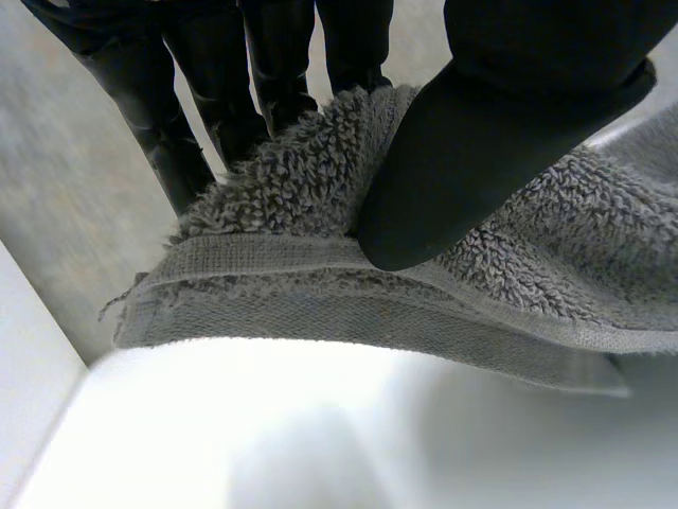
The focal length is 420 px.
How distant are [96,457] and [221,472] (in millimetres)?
165

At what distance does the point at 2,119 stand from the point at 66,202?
0.123 m

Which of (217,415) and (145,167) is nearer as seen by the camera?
(217,415)

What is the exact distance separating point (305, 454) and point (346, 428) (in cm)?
3.8

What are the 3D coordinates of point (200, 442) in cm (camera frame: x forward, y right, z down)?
(38.0, -12.8, 17.0)

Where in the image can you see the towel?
(319,276)

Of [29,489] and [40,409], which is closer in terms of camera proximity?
[29,489]

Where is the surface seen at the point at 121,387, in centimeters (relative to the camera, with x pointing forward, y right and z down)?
(52.8, -28.0, 16.6)

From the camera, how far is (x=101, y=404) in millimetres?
505

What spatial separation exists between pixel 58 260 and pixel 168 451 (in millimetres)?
371

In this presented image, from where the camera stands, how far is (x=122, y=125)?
574 millimetres

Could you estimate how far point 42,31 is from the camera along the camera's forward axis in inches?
20.66

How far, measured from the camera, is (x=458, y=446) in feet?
0.930

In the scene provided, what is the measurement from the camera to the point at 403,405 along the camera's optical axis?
0.338 metres

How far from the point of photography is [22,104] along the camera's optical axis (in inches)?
21.15

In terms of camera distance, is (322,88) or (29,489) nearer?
(29,489)

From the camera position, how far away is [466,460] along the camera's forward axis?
27.2 cm

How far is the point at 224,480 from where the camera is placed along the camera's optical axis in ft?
1.081
